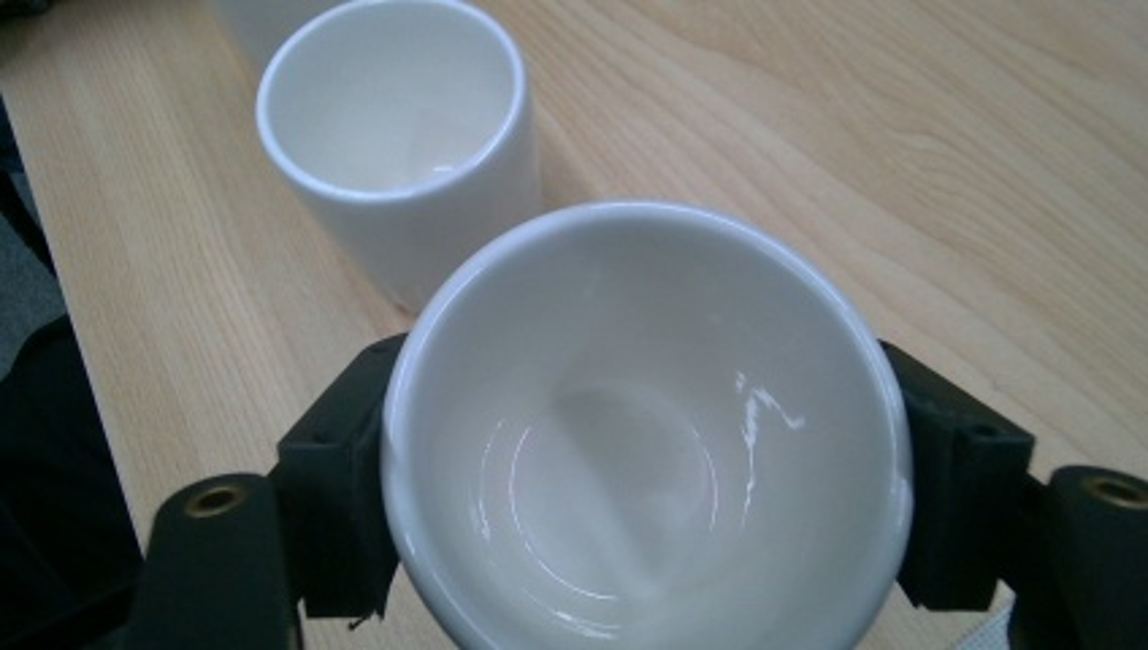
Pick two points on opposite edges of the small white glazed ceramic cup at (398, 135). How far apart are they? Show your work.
Real size ≈ 5.9 cm
Endpoints: (312, 207), (513, 42)
Size in the image = √((513 − 312)² + (207 − 42)²) = 260 px
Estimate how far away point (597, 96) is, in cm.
21.9
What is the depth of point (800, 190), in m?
0.201
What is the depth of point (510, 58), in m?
0.136
